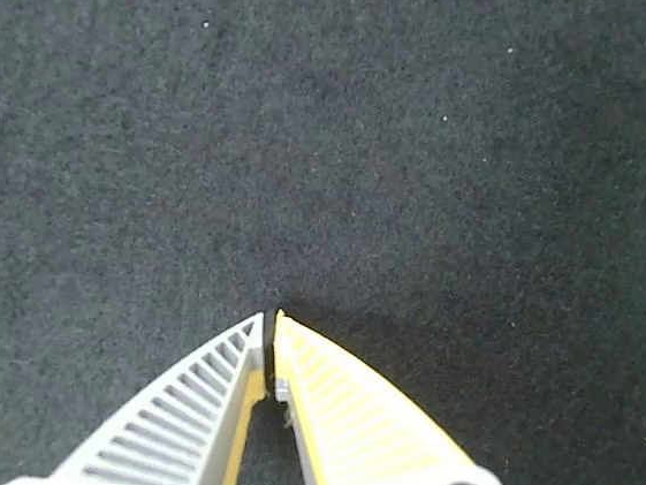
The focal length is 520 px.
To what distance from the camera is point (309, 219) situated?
0.166m

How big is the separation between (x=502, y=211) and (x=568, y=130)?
0.033m

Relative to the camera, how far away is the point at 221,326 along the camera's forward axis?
163mm

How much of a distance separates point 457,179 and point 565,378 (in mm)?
69

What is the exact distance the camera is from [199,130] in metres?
0.169

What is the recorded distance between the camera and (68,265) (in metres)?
0.165

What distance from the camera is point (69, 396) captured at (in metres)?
0.161

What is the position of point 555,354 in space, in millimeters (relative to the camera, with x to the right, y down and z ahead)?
(70, 34, 159)

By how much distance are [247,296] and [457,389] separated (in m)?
0.071

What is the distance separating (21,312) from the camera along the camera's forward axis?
0.534 ft

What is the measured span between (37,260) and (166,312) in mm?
45

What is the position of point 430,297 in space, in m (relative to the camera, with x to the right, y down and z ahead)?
(0.033, 0.017, 0.162)

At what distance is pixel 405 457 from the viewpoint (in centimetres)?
8.8

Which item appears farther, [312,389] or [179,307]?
[179,307]

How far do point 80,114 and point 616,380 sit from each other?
0.188 metres

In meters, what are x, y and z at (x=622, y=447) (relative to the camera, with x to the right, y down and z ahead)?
(0.089, 0.061, 0.156)

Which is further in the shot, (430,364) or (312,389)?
(430,364)

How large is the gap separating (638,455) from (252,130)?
15.3cm

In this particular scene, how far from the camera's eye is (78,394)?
6.33 inches

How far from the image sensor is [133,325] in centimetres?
16.3
